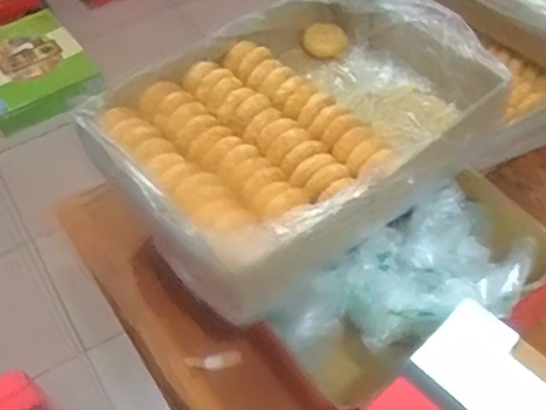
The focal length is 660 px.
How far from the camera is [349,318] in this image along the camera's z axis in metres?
0.72

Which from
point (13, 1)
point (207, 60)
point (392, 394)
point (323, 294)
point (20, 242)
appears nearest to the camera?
point (392, 394)

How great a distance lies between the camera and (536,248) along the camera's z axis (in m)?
0.76

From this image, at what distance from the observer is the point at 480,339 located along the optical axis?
56.8 cm

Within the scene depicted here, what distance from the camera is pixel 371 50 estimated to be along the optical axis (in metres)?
1.00

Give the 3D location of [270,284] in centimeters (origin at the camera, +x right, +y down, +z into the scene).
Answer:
(-0.2, 8.3, 69.1)

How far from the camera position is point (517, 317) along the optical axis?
2.390 feet

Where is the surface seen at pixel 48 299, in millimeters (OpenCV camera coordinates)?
(-620, 264, 1883)

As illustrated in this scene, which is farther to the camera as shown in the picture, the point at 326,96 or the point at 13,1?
the point at 13,1

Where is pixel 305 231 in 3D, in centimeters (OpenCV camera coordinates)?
(3.4, 2.8, 68.6)

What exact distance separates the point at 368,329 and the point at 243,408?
7.54 inches

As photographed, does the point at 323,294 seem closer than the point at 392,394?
No

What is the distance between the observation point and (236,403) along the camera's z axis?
2.610ft

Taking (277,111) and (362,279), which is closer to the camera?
(362,279)

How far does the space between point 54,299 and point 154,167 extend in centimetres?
123.3

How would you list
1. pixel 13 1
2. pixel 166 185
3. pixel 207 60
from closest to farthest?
pixel 166 185 → pixel 207 60 → pixel 13 1

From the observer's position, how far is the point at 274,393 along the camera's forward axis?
791 millimetres

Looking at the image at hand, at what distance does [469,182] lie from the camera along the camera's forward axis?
32.78 inches

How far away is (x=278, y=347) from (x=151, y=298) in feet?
0.64

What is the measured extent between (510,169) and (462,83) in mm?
186

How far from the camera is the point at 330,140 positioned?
0.82 metres

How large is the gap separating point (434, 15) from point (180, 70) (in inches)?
13.64

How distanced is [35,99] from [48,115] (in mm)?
75
